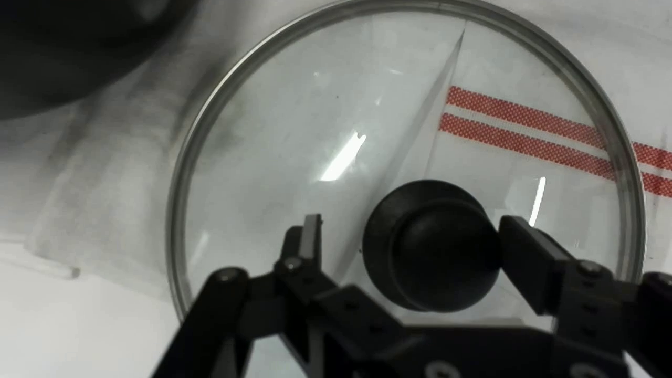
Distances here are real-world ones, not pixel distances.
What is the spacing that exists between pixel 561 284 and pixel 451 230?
0.144 feet

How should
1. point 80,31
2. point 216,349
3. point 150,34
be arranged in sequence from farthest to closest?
point 150,34
point 80,31
point 216,349

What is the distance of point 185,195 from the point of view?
0.663 feet

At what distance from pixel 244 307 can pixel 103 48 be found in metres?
0.11

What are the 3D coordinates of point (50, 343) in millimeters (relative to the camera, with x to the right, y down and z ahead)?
(-151, 81, 203)

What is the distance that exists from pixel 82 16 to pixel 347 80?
0.388 feet

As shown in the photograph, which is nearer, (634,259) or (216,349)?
(216,349)

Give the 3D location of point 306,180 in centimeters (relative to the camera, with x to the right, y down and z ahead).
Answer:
(-1.7, -0.5, 20.6)

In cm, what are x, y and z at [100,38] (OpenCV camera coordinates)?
(-8.6, -5.6, 14.0)

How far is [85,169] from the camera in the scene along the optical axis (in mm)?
197

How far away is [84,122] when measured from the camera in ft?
0.64

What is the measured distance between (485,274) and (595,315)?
0.06 meters

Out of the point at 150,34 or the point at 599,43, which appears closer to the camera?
the point at 150,34

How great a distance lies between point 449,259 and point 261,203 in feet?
0.33

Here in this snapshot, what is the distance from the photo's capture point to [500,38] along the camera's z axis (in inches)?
8.25

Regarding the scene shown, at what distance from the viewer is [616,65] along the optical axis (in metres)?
0.22

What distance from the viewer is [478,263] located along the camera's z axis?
15.7 centimetres

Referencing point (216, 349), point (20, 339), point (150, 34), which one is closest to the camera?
point (216, 349)

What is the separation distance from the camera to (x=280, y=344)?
20.9 centimetres

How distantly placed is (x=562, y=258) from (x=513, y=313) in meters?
0.10

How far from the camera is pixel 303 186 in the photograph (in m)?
0.21

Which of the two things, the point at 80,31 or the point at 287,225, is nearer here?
the point at 80,31

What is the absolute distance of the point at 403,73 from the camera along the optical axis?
0.21m
